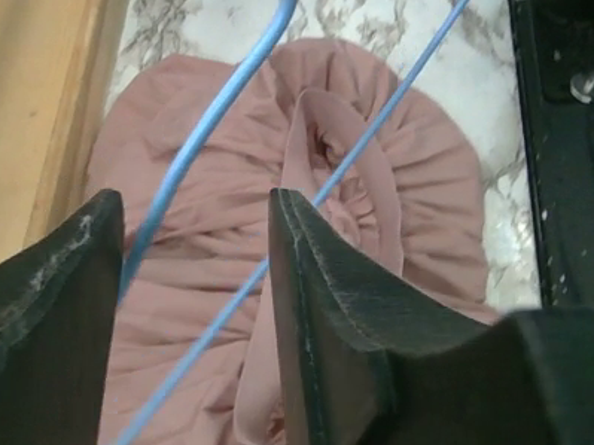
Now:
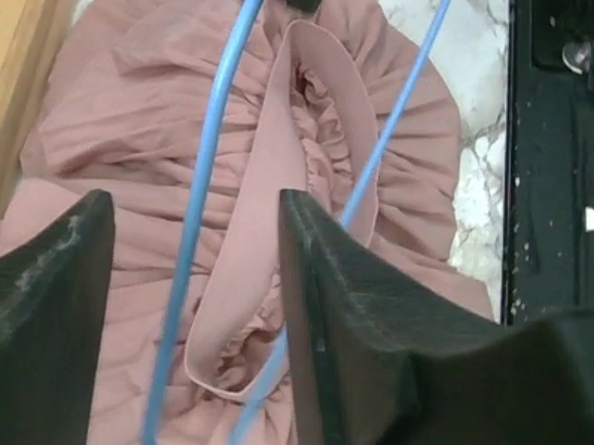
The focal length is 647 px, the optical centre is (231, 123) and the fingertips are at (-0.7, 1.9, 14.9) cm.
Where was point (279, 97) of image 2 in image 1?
[298, 162]
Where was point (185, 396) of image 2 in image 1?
out of view
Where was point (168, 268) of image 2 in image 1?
[211, 337]
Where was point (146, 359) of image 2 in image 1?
[199, 426]
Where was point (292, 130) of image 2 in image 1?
[314, 192]
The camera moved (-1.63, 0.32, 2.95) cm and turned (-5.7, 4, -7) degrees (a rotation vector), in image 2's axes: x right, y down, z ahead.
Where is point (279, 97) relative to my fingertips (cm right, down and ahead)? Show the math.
Same point in image 1: (298, 162)
Lens distortion: small
Without the rotation = (298, 162) rotated by (5.7, -4, 7) degrees = (251, 103)
Disparity in x = 251 - 279 = -28 px
Pixels from centre = 251 - 231 = 20 px
Depth = (focal length × move right - pixels from centre × move ahead) / disparity = (647 × (-1.63) - 20 × 2.95) / (-28) = (-1054.61 - 59) / (-28) = -1113.61 / (-28) = 39.8 cm
Right of the camera = (x - centre x) × depth / focal length = (279 - 231) × 39.8 / 647 = 3.0 cm
Down from the camera = (y - centre y) × depth / focal length = (97 - 123) × 39.8 / 647 = -1.6 cm
From the fingertips = (right, down, depth) - fingertips = (3.0, -1.6, 39.8) - (-0.7, 1.9, 14.9) = (3.7, -3.5, 24.9) cm
Would the fingertips close on that exact spot? no
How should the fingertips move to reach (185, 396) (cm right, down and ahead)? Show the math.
Same point in image 1: out of view, so can't triangulate
Depth ≈ 33.0 cm
Right of the camera = (x - centre x) × depth / focal length = (185 - 231) × 33.0 / 647 = -2.3 cm
Down from the camera = (y - centre y) × depth / focal length = (396 - 123) × 33.0 / 647 = 13.9 cm
From the fingertips = (right, down, depth) - fingertips = (-2.3, 13.9, 33.0) - (-0.7, 1.9, 14.9) = (-1.6, 12.0, 18.1) cm
Would the fingertips close on that exact spot? no
